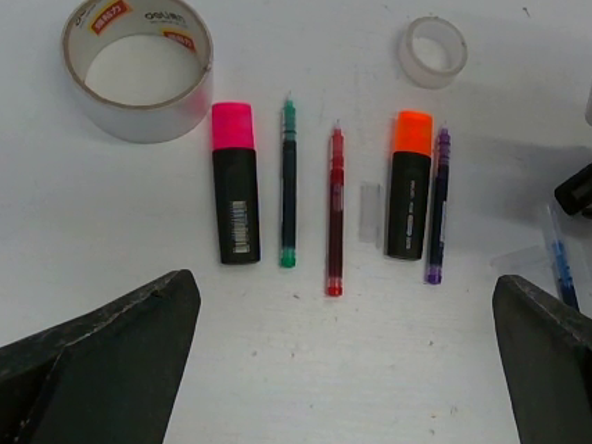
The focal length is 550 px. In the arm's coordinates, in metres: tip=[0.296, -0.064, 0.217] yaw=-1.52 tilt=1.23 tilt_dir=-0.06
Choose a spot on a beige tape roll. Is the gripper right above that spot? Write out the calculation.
Beige tape roll: at (115, 14)
Going straight down, the gripper lands at: (261, 352)
Error right in the picture ≈ -0.107 m
Error up in the picture ≈ 0.200 m
Picture right, in the arm's axes = (cos(yaw), sin(yaw)) = (cos(-1.52), sin(-1.52)) = (0.051, -0.999)
Picture up, in the arm's axes = (-sin(yaw), cos(yaw)) = (0.999, 0.051)
Move = error right × picture right + error up × picture up = -0.107 × (0.051, -0.999) + 0.200 × (0.999, 0.051) = (0.194, 0.117) m
Target = tip + move = (0.296, -0.064) + (0.194, 0.117) = (0.490, 0.053) m
Length of the move = √(0.194² + 0.117²) = 0.227 m
Lined up (within 0.02 m)? 0.227 ≥ 0.02, so no
